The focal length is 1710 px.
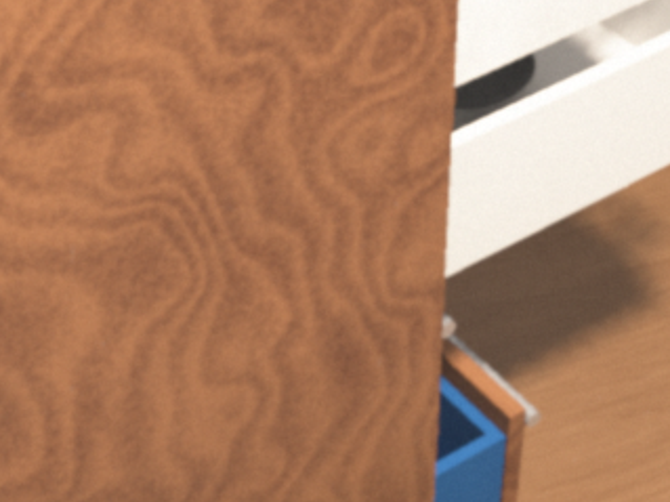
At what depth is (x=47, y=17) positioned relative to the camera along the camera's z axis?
59.2 centimetres

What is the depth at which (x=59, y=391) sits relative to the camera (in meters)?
0.70

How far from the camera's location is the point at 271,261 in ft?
2.42

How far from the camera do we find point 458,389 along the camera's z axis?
101.2 cm

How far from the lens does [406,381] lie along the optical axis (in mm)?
850
